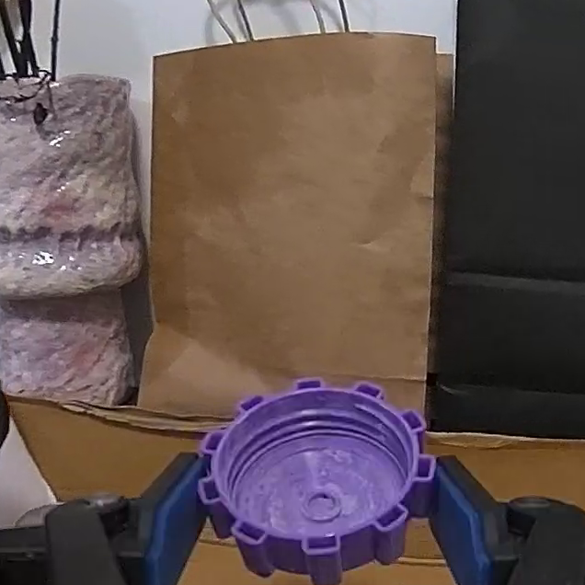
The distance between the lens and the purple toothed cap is 149 mm.
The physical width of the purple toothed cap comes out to 46 mm.
